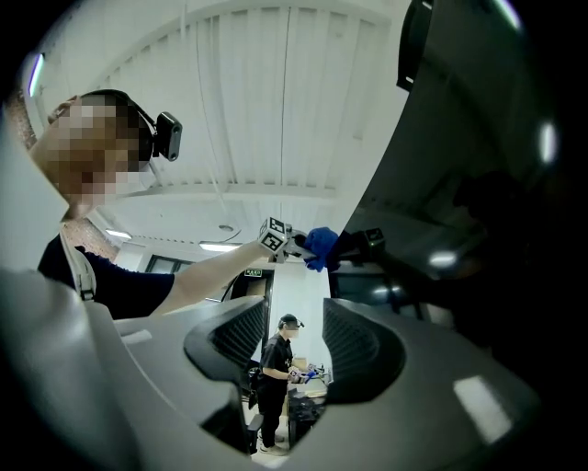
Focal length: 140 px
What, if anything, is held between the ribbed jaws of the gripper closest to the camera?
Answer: Nothing appears to be held between the jaws.
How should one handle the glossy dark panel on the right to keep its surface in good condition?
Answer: It should be touched gently with a clean, soft cloth so that its glossy surface is not scratched or smudged.
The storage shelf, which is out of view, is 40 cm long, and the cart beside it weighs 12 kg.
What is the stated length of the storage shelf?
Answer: 40 cm
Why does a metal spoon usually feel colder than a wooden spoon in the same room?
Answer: Metal conducts heat away from the hand more quickly than wood does.
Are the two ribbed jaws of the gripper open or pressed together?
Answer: The two ribbed jaws are open, with a gap between them.
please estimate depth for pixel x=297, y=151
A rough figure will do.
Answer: Roughly 1.3 m.
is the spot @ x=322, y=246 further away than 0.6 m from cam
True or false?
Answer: false
